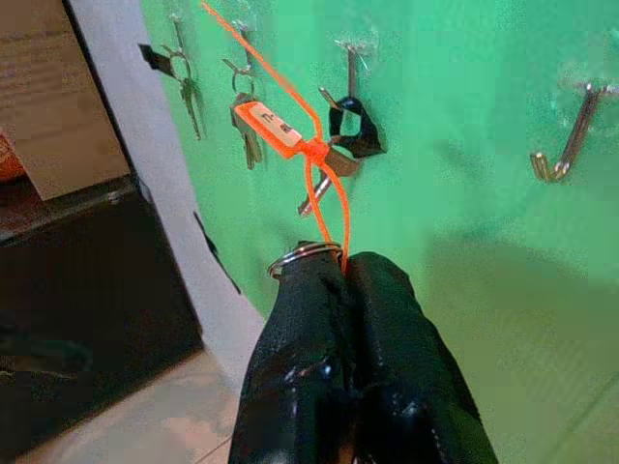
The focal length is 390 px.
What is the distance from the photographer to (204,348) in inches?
38.42

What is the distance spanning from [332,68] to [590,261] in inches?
4.68

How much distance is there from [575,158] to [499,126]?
23 mm

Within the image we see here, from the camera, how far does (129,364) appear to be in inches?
35.67

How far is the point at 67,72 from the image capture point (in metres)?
0.657

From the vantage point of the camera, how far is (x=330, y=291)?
0.074 metres

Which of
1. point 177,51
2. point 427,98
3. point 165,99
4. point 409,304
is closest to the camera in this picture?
point 409,304

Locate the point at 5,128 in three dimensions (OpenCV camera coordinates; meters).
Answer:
(-0.512, -0.168, 0.649)

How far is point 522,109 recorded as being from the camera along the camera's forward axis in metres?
0.112

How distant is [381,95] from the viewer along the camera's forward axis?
0.500 feet

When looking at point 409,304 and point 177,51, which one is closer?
point 409,304

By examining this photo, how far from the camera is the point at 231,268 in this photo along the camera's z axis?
45.8cm

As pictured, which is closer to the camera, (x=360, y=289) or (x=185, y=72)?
(x=360, y=289)

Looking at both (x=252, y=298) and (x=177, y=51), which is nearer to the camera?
(x=177, y=51)

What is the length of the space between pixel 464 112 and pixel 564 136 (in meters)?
0.031

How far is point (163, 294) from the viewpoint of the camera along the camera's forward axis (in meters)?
0.878

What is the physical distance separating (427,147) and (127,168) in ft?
2.545

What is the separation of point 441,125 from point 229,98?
15.3 cm

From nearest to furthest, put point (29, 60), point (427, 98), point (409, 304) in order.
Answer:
point (409, 304)
point (427, 98)
point (29, 60)

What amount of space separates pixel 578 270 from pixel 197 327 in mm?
929

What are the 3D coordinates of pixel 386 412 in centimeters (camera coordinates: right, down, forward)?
(1.2, 2.9, 6.1)

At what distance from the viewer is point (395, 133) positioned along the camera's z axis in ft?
0.506

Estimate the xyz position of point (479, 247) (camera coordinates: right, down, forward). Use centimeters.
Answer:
(6.0, 0.7, 14.0)
